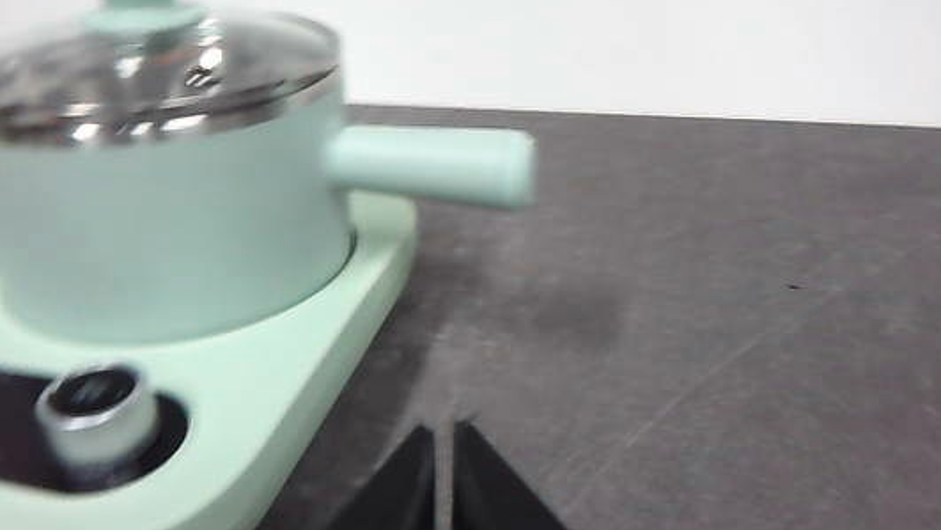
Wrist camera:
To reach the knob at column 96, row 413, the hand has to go left.
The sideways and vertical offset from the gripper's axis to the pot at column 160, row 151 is 96 mm to the left and 8 mm up.
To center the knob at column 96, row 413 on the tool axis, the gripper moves 104 mm to the left and 58 mm down.
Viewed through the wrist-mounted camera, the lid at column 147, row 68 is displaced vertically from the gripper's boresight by 32 mm up.
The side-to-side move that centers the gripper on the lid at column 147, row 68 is 107 mm to the left.
